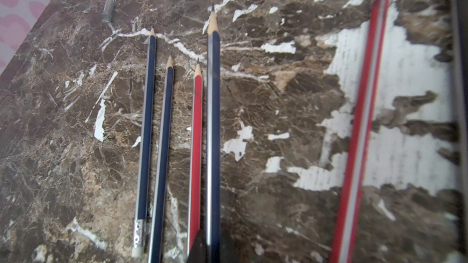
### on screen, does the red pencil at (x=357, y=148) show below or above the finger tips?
Above

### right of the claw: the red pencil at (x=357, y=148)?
Yep

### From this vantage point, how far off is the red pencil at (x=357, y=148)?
Approx. 8.7 cm

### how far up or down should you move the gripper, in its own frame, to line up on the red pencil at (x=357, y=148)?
4.5 cm up

